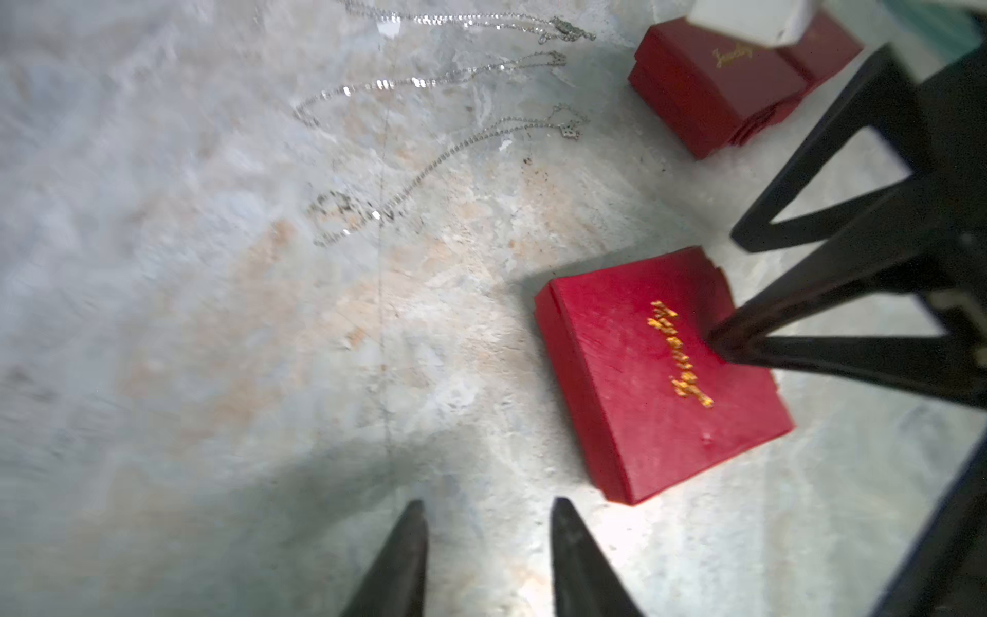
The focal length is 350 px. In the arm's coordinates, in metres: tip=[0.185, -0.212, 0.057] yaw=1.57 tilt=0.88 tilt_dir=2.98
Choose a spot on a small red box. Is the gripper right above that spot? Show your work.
Small red box: pixel (653, 438)
Where the gripper would land: (462, 497)
Error right in the picture ≈ 0.068 m
Error up in the picture ≈ 0.020 m
Picture right, in the arm's axes = (cos(yaw), sin(yaw)) = (cos(1.57), sin(1.57)) = (0.001, 1.000)
Picture up, in the arm's axes = (-sin(yaw), cos(yaw)) = (-1.000, 0.001)
Move = error right * picture right + error up * picture up = 0.068 * (0.001, 1.000) + 0.020 * (-1.000, 0.001) = (-0.020, 0.068) m
Goal = tip + move = (0.185, -0.212) + (-0.020, 0.068) = (0.165, -0.144) m
Distance to move = sqrt((-0.020)^2 + 0.068^2) = 0.071 m
Lined up (within 0.02 m)? 0.071 >= 0.02, so no
